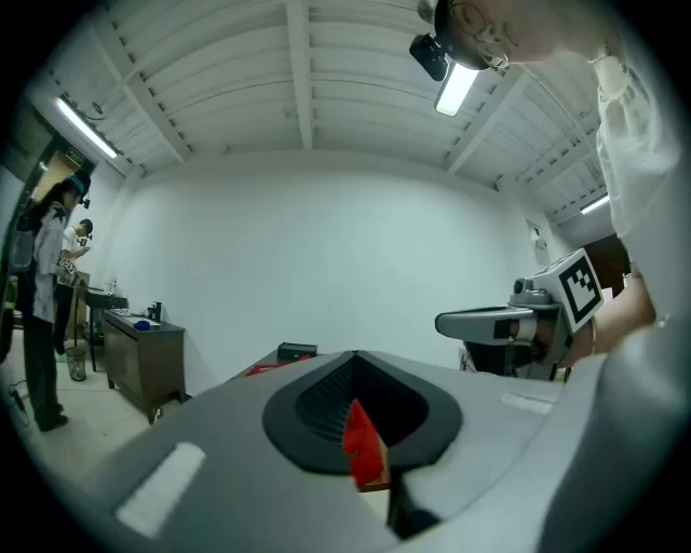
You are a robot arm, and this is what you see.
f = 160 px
Compute the depth of the surface at (200, 280) in camera coordinates.
[1] 3.7 ft [2] 8.1 ft [3] 17.7 ft [4] 1.7 ft
[1] 3.7 ft
Is the surface at (316, 325) more in the foreground than the surface at (393, 385)?
[1] Yes [2] No
[2] No
Give the 3D distance separating the surface at (439, 308) and the surface at (393, 385).
[1] 1.5 ft [2] 4.6 ft [3] 2.6 ft [4] 7.9 ft
[2] 4.6 ft
Can you tell how far the surface at (390, 294) is from the camera?
[1] 4.0 ft [2] 2.4 ft
[1] 4.0 ft
How much more distant than the surface at (439, 308) is the surface at (485, 237)?
[1] 1.9 ft [2] 1.1 ft [3] 0.7 ft [4] 0.4 ft
[3] 0.7 ft
the depth at the surface at (364, 131)?
[1] 3.2 ft [2] 4.6 ft
[2] 4.6 ft
